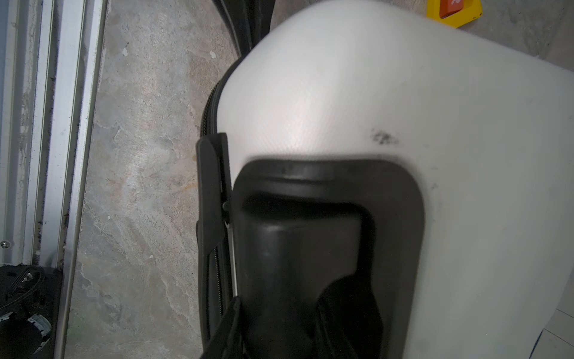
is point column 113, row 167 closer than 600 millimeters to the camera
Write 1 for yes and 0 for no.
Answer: 1
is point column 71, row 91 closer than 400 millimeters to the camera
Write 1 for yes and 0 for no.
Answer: 1
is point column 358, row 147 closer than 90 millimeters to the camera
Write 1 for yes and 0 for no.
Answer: 1
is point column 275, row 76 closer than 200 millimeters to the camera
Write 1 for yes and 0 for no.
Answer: 1
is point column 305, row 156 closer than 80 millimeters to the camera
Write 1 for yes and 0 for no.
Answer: 1
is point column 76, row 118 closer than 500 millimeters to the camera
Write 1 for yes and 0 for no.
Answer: 1
